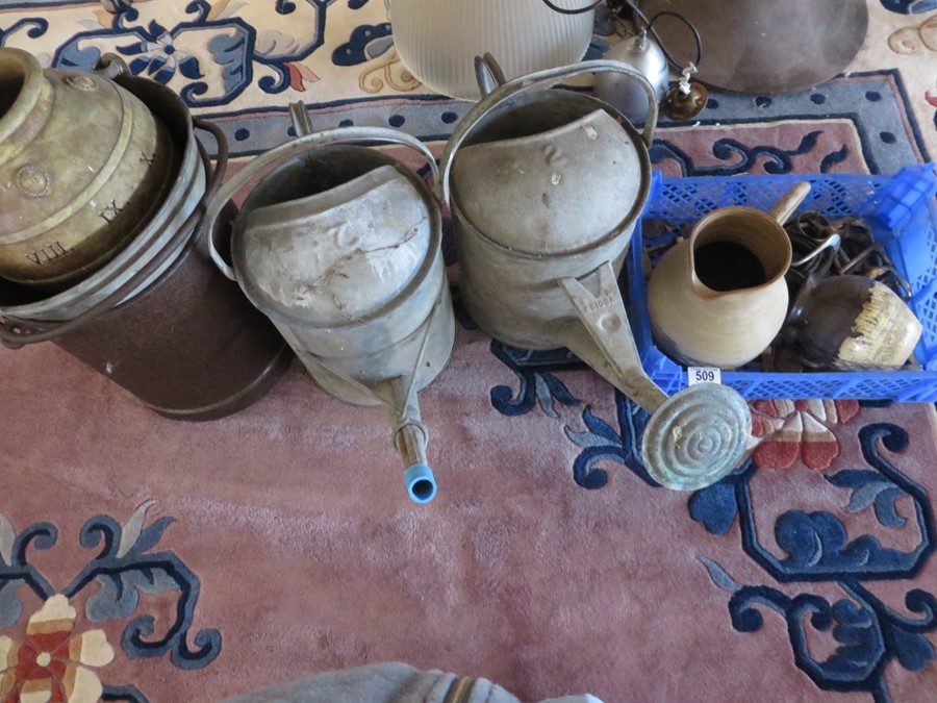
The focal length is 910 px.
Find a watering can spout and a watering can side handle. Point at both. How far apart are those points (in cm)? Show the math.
Watering can spout: pixel (409, 437), depth ~ 102.0 cm
Watering can side handle: pixel (300, 150), depth ~ 98.1 cm
Gap across the image ~ 33.4 cm
Depth gap = 102.0 - 98.1 = 3.9 cm
Total distance = sqrt(gap across the image**2 + depth gap**2) = sqrt(33.4**2 + 3.9**2) = 33.6 cm
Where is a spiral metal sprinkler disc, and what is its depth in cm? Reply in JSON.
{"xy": [697, 436], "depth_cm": 97.0}
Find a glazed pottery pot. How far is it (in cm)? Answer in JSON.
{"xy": [725, 285], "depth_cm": 117.9}
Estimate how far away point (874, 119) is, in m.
1.480
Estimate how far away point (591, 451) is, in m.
1.248
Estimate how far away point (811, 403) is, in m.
1.258
